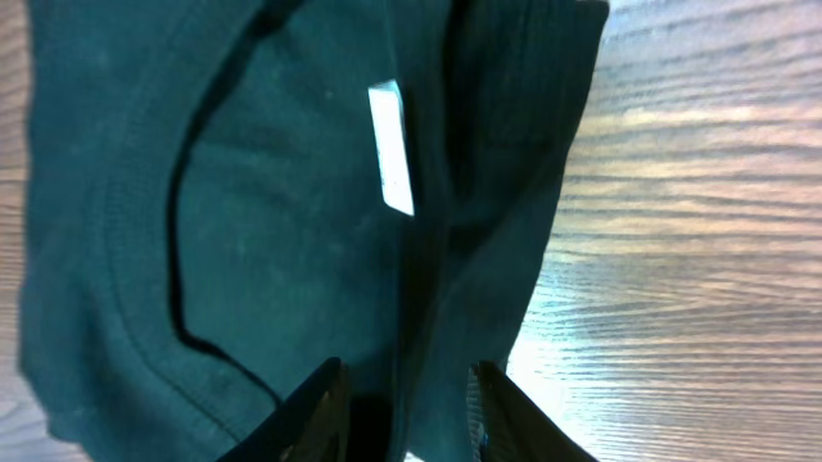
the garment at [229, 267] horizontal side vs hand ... left
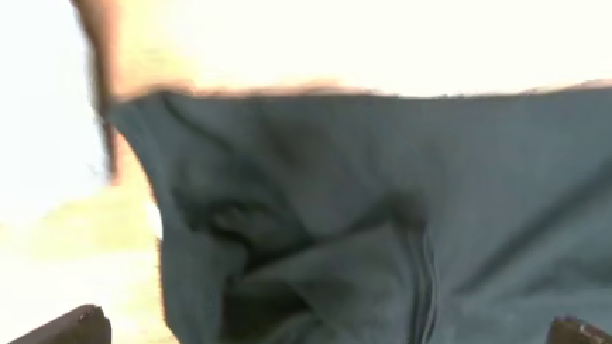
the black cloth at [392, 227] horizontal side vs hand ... right
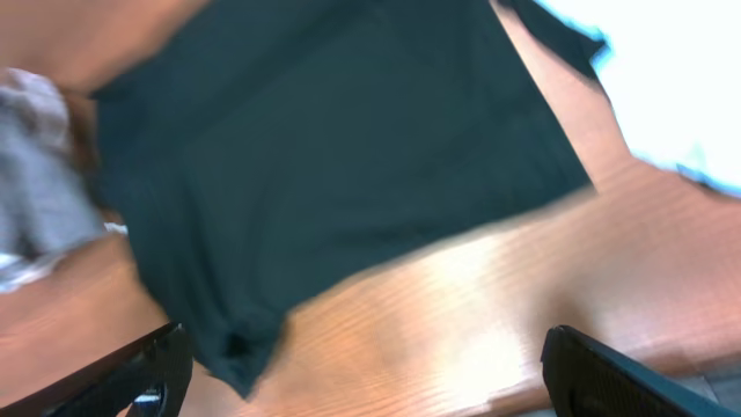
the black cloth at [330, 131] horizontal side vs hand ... left
